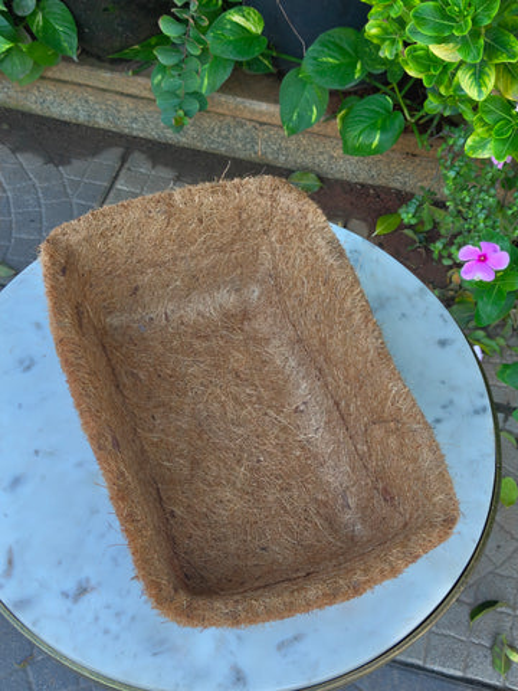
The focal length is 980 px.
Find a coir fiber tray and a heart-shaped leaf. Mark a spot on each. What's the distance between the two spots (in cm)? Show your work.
Coir fiber tray: at (241, 402), depth ≈ 87.0 cm
Heart-shaped leaf: at (335, 59), depth ≈ 99.6 cm
Offset in the image plane ≈ 35.2 cm
Depth offset = 99.6 − 87.0 = 12.6 cm
Distance = √(offset in the image plane² + depth offset²) = √(35.2² + 12.6²) = 37.4 cm
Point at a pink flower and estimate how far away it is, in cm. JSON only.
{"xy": [482, 261], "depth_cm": 82.3}
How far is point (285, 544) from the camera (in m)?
0.80
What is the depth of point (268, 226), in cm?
84.0
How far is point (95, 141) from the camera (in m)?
1.24
